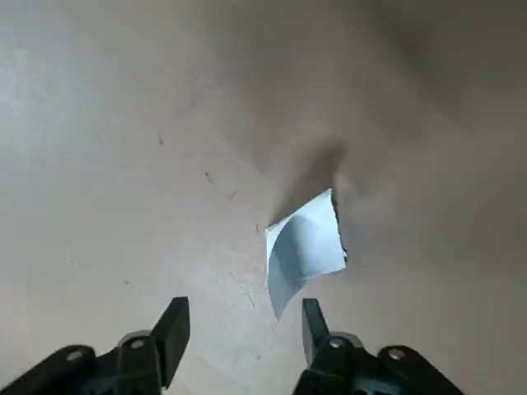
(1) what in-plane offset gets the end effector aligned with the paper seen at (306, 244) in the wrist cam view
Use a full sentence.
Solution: The end effector points straight at the paper seen at (306, 244) after shifting 3.6 cm to the right and 1.8 cm up.
